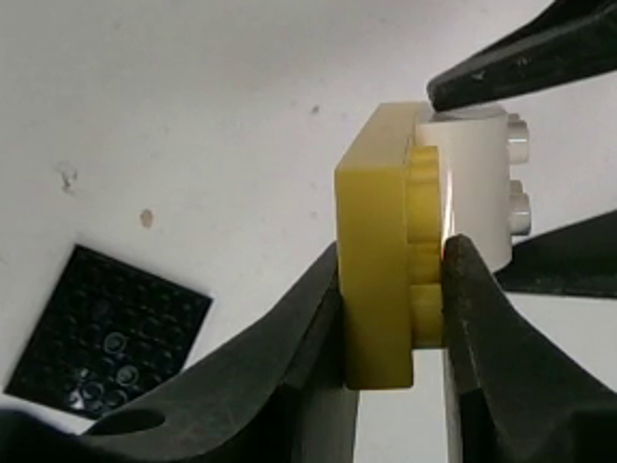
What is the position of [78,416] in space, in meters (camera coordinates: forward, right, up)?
(0.278, -0.070, -0.056)

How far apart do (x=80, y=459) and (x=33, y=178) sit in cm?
24.8

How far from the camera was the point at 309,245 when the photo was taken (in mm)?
309

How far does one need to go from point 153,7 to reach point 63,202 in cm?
6.9

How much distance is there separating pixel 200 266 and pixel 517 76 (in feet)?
0.536

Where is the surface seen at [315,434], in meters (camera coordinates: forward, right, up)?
(0.073, 0.001, -0.017)

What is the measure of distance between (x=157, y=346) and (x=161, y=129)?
0.070m

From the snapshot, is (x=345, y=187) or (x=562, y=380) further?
(x=345, y=187)

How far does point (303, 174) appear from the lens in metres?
0.307

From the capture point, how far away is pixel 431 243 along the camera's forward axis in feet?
0.430

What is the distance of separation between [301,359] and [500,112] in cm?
9.2

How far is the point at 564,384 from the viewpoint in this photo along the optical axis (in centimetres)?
8.2

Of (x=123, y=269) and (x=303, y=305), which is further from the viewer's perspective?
(x=123, y=269)

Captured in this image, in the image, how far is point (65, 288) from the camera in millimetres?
275

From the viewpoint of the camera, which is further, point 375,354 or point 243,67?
point 243,67

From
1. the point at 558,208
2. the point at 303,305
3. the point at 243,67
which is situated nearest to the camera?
the point at 303,305

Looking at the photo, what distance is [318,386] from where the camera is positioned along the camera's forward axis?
87 millimetres

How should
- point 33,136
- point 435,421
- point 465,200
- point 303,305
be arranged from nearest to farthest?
point 435,421 < point 303,305 < point 465,200 < point 33,136

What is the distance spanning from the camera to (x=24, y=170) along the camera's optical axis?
10.62 inches

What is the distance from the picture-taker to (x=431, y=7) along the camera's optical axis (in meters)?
0.324

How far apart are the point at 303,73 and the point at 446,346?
0.219 metres

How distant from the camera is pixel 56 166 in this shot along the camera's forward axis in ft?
0.897

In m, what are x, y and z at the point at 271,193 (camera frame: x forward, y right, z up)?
(0.302, -0.013, 0.013)
